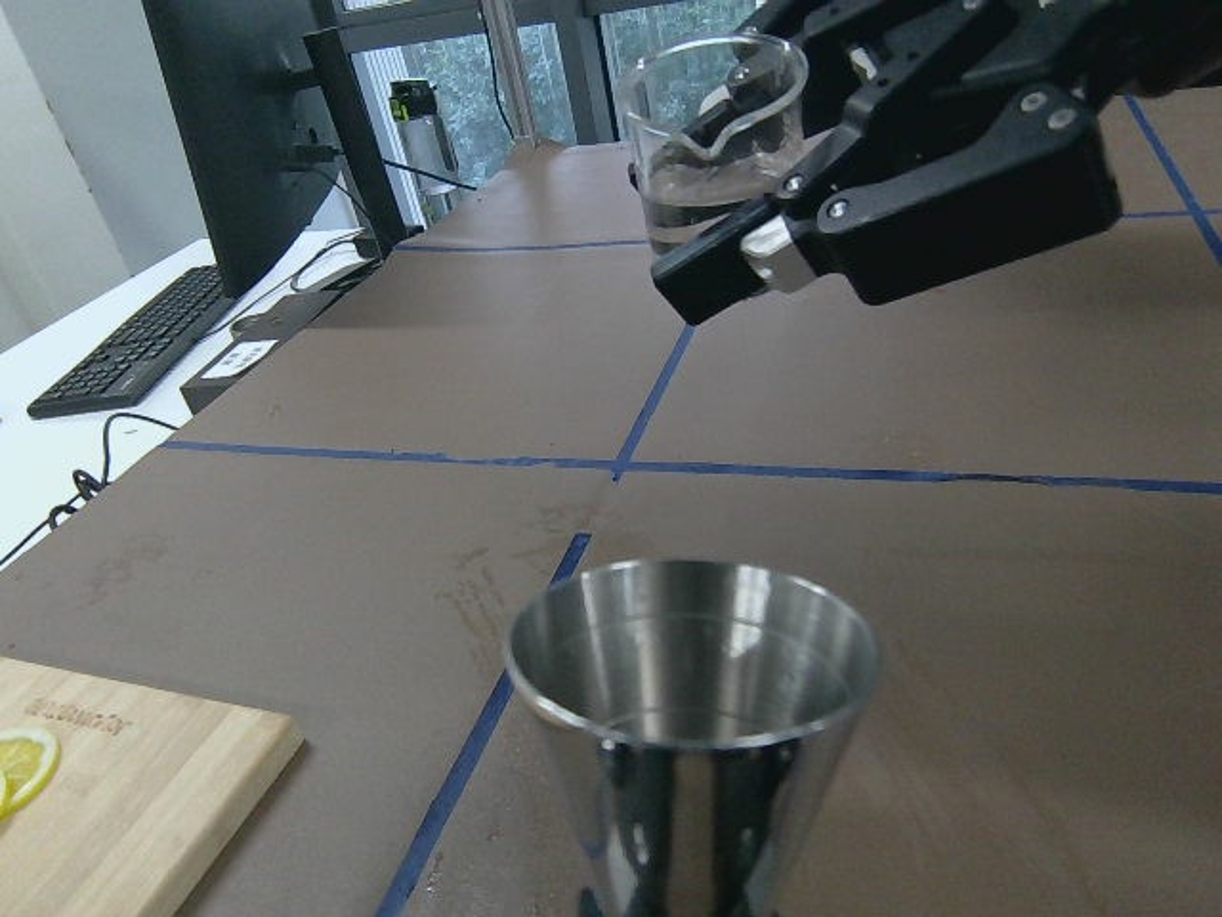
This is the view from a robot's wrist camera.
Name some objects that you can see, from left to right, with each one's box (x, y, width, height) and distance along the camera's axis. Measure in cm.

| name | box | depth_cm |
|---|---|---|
| wooden cutting board | [0, 657, 302, 260] | 39.9 |
| lemon slice | [0, 728, 59, 90] | 42.1 |
| black keyboard | [29, 266, 204, 152] | 110.2 |
| black computer monitor | [143, 0, 264, 298] | 94.1 |

